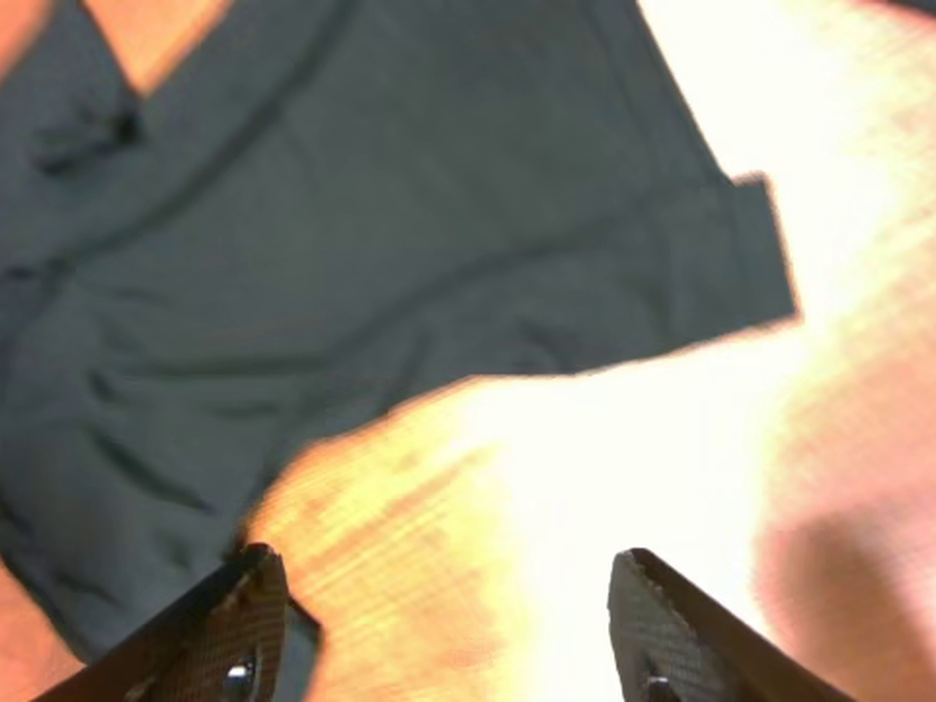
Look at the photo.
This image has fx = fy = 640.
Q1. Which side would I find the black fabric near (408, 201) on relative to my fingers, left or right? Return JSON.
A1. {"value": "left"}

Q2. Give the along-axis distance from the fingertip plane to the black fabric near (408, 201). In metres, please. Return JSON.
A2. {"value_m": 0.283}

